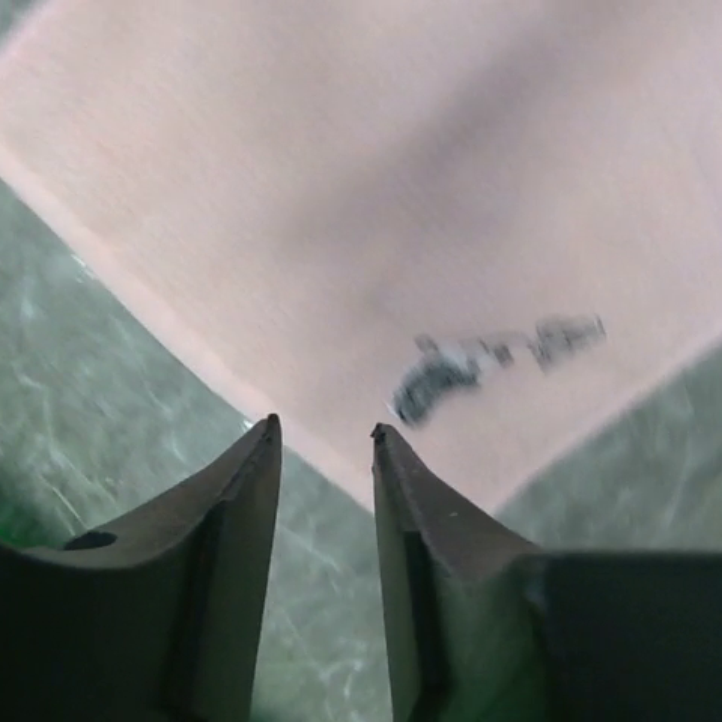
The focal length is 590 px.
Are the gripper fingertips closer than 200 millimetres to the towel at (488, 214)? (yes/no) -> Yes.
